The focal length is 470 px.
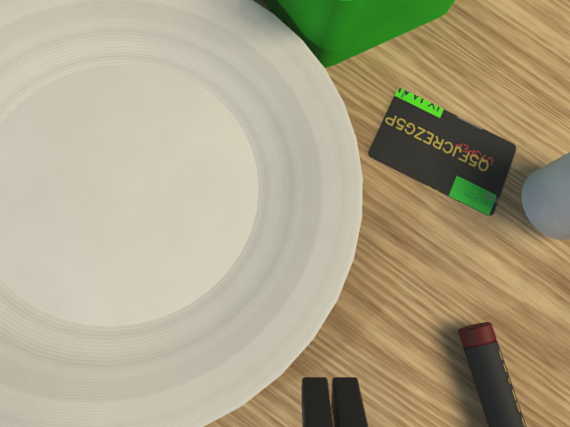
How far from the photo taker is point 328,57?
0.946ft

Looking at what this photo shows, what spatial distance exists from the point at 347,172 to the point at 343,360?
0.103 m

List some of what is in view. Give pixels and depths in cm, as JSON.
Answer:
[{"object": "marker", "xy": [491, 375], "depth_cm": 24.4}, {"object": "card", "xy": [443, 151], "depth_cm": 29.3}, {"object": "plate", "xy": [163, 208], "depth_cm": 25.9}]

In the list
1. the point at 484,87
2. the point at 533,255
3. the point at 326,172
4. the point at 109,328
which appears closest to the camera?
the point at 109,328

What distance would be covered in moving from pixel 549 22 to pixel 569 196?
15.3 centimetres

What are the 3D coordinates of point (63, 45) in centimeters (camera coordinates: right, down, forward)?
(-12.9, -9.8, 27.2)

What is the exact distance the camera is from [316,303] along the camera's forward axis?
23.7cm

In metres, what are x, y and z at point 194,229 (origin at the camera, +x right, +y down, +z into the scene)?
(-0.050, 0.009, 0.258)

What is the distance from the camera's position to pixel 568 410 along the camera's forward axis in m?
0.262

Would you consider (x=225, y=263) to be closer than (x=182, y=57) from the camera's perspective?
Yes

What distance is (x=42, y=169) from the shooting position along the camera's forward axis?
0.841 ft

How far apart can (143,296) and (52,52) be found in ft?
0.498

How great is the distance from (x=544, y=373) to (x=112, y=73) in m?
0.305

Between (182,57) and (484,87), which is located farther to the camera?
(484,87)

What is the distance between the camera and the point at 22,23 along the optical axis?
0.868ft

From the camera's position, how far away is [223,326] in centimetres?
24.1

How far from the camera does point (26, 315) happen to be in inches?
9.25

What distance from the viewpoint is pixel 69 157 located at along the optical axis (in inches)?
10.23
